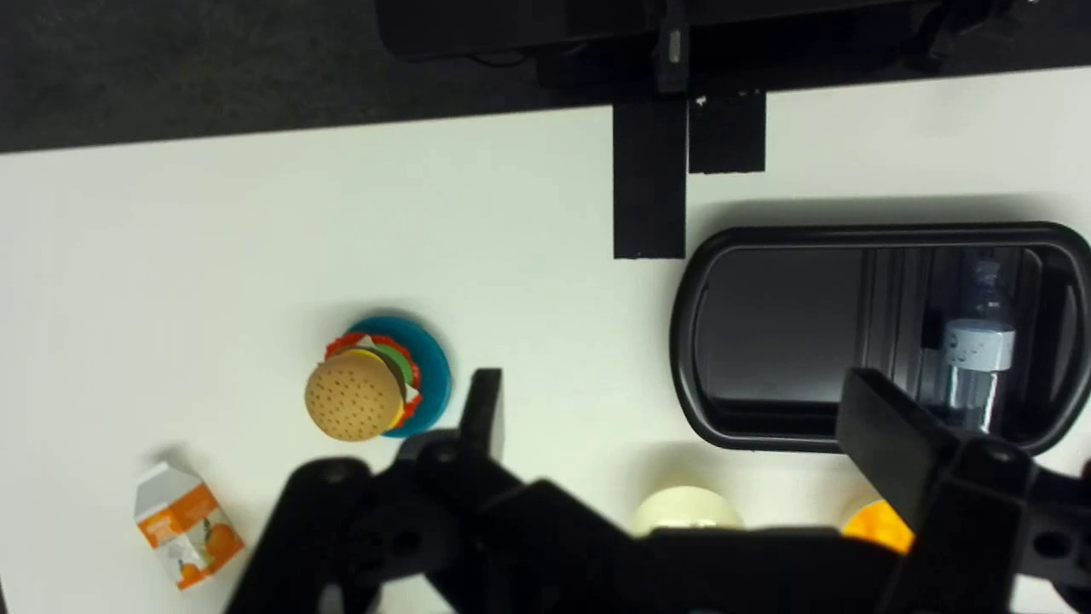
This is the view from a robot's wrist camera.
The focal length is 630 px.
What's the real length of the orange carton, longest dimension? 11.1 cm
How far would I have to move to get from the teal dish located at column 437, row 375 to the toy burger located at column 355, row 396 in a straight line? 6.8 cm
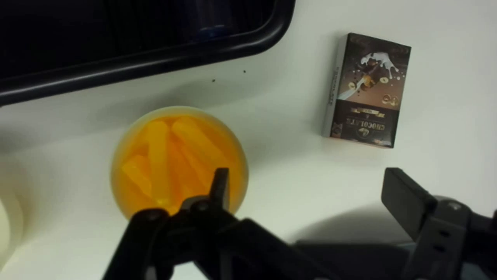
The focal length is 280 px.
What's the real length of the chocolate box, longest dimension? 7.6 cm
How far would I have to move to get from the chocolate box located at column 369, row 91 to the black-rimmed tray located at column 218, row 50 in a straight line? 11.3 cm
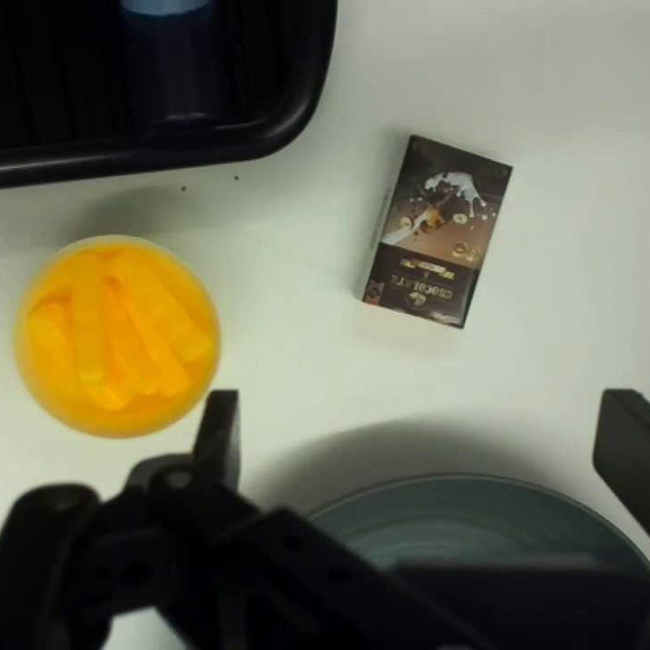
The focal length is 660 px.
How far would I have to move to get from the black tray located at column 68, row 153 to the cup located at column 117, row 338 in a straight line? 7.3 cm
